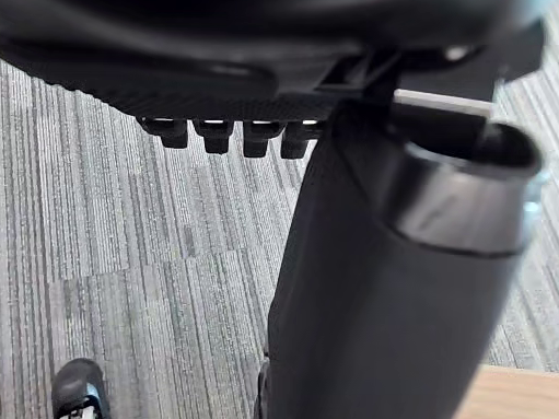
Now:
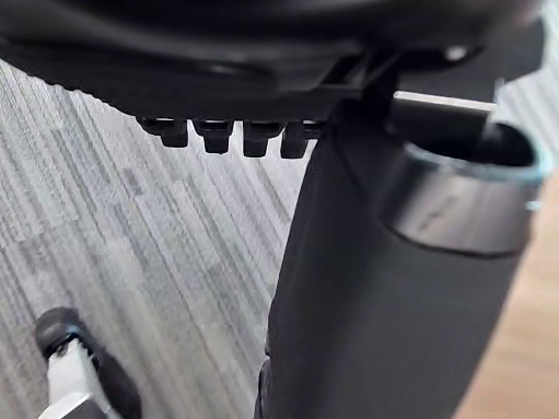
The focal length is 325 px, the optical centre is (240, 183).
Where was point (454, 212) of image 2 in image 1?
moved
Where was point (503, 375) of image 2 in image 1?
out of view
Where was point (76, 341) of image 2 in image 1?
[91, 410]
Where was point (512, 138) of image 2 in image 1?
on the gripper
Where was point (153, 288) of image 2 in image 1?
[180, 367]
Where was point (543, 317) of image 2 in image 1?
out of view
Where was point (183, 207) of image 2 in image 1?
[231, 282]
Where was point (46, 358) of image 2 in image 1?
out of view
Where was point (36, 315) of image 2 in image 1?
[57, 365]
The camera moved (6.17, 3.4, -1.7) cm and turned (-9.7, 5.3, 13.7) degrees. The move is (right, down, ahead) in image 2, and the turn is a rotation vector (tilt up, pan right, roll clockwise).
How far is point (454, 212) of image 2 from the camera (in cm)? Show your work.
Same point in image 1: it moved, so can't triangulate
Estimated depth ≈ 4.5 cm
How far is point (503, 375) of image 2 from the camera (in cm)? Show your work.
Same point in image 1: out of view, so can't triangulate
Estimated depth ≈ 28.1 cm
